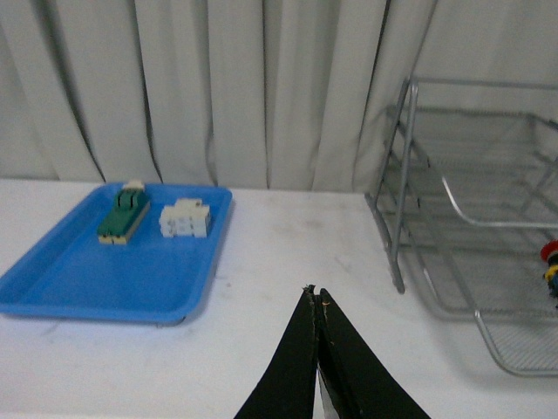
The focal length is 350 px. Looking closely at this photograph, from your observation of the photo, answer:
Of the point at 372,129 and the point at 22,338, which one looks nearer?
the point at 22,338

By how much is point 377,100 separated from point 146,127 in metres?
0.421

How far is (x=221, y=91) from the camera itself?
59.1cm

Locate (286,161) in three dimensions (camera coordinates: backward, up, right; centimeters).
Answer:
(-67.8, 10.3, 1.5)

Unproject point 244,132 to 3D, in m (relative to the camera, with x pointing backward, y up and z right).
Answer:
(-0.637, 0.151, -0.063)

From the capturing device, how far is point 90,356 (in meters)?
0.385

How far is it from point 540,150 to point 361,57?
1.220ft

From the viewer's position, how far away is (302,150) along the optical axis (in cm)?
66.7

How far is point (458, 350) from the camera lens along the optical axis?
16.09 inches

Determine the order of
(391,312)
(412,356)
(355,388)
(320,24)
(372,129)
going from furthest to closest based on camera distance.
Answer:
(372,129), (320,24), (391,312), (412,356), (355,388)

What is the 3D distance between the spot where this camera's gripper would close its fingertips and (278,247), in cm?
46.6

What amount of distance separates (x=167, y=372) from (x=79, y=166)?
1.643 feet

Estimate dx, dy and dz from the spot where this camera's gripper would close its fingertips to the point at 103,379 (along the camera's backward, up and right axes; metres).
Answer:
(-0.262, -0.152, -0.194)

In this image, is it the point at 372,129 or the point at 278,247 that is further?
the point at 372,129

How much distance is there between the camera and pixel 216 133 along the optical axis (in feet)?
2.088

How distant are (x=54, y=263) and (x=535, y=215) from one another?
0.753 metres

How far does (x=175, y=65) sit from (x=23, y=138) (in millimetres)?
353

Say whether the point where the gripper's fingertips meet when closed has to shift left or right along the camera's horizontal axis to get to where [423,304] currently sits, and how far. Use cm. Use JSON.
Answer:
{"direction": "right", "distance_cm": 18.6}

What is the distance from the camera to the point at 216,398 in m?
0.350

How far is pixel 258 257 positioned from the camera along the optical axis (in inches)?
21.39

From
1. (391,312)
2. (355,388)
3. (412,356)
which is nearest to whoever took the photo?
(355,388)

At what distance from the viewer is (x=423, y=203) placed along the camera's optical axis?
463mm

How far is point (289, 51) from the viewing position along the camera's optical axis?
548 mm

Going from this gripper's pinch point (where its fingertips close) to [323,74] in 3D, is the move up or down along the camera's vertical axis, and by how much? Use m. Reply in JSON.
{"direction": "up", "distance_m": 0.256}

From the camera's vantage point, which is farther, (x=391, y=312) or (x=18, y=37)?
(x=18, y=37)

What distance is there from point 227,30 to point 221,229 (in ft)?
1.016

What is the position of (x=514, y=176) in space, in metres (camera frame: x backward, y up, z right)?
(-0.628, 0.069, 0.429)
